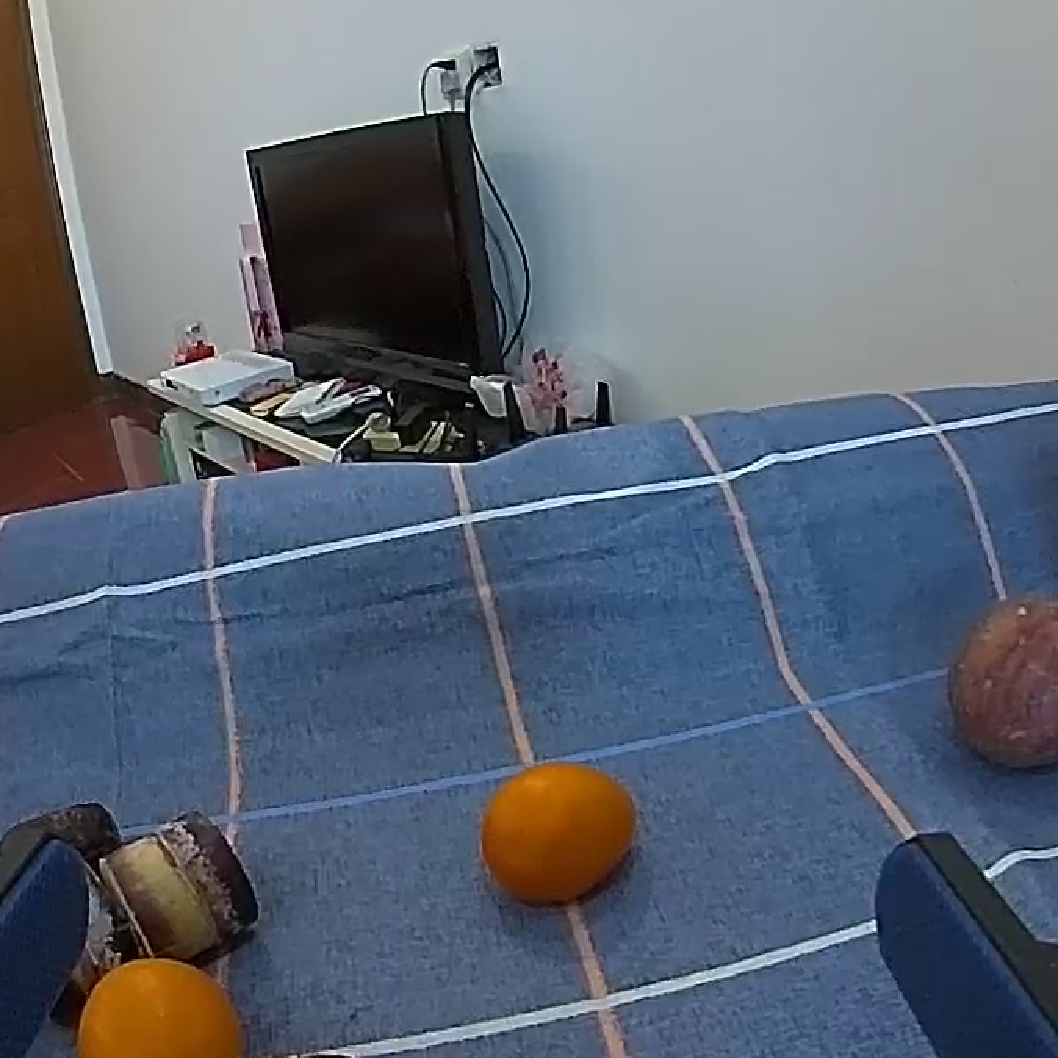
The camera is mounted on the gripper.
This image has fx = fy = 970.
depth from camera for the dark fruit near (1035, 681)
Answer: The camera is 22.4 centimetres from the dark fruit near (1035, 681).
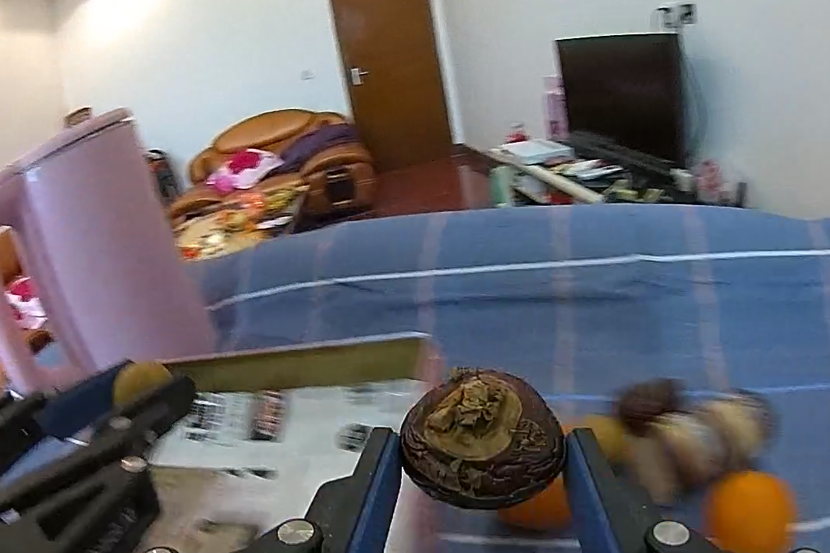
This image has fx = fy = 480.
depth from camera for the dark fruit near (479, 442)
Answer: The camera is 10.9 centimetres from the dark fruit near (479, 442).
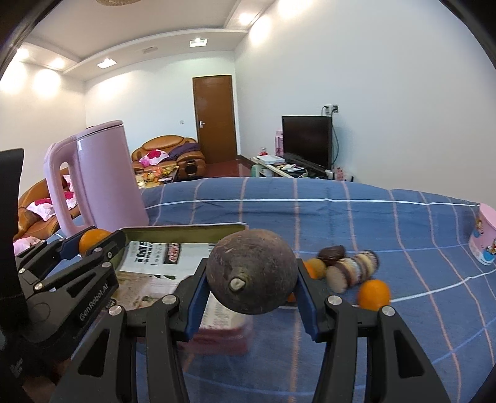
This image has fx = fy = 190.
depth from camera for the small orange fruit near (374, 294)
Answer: The camera is 14.3 centimetres from the small orange fruit near (374, 294).
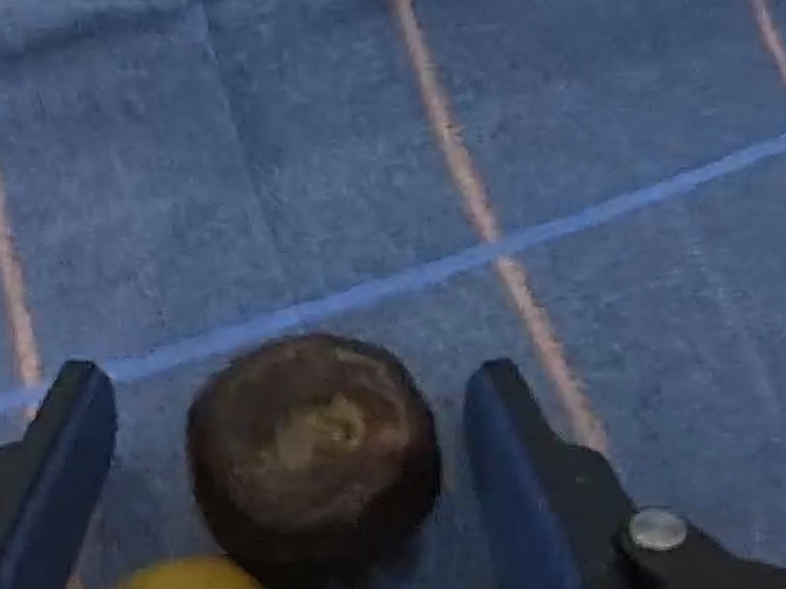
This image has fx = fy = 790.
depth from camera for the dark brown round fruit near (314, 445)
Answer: The camera is 10.1 centimetres from the dark brown round fruit near (314, 445).
